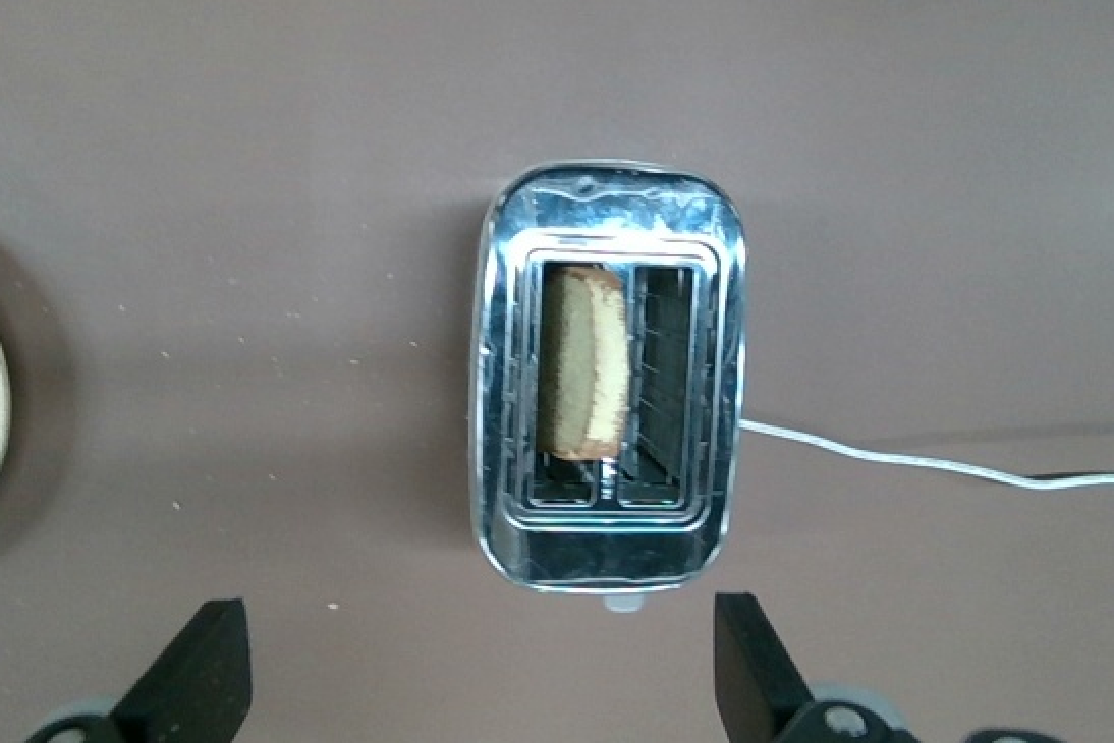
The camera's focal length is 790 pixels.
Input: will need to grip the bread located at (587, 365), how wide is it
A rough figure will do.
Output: About 0.05 metres.
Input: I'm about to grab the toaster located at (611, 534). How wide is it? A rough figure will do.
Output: About 0.15 metres.
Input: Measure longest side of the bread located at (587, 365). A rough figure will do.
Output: About 0.11 metres.
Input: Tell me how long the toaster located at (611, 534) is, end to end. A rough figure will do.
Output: About 0.24 metres.
